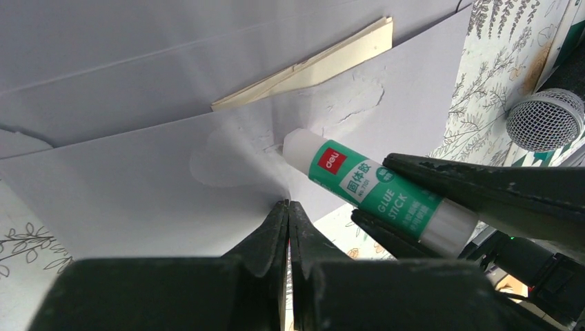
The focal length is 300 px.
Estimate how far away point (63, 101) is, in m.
0.08
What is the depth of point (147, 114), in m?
0.10
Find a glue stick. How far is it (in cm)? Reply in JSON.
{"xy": [365, 189], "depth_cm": 10.6}
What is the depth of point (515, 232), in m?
0.09
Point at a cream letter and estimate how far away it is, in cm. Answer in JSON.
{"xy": [310, 65], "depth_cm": 12.2}
